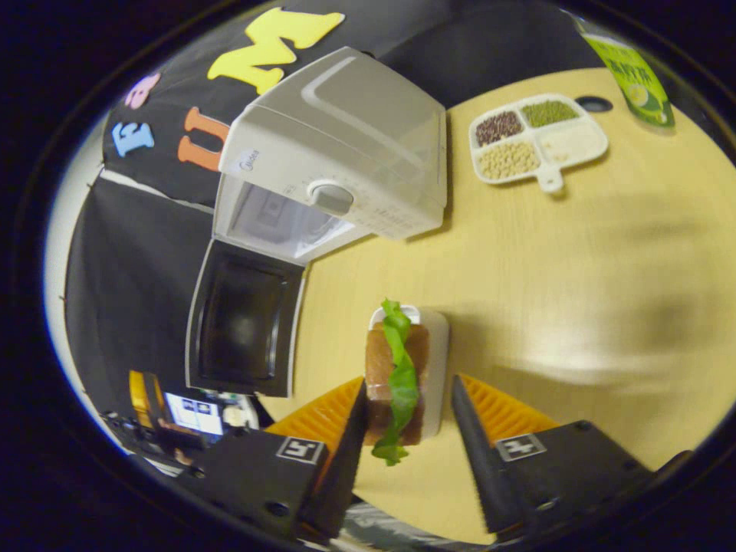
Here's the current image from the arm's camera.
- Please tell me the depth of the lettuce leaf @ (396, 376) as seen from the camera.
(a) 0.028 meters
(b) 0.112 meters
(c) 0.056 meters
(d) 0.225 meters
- b
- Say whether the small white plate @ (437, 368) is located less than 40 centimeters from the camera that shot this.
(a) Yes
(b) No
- a
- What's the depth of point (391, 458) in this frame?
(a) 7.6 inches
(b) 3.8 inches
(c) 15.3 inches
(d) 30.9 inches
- b
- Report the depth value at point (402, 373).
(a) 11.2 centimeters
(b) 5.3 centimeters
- a
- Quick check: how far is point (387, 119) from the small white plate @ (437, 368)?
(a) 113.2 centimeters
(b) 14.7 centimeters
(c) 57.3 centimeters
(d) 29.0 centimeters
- d
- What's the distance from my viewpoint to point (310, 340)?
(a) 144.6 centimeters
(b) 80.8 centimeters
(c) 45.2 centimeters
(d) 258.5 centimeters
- c
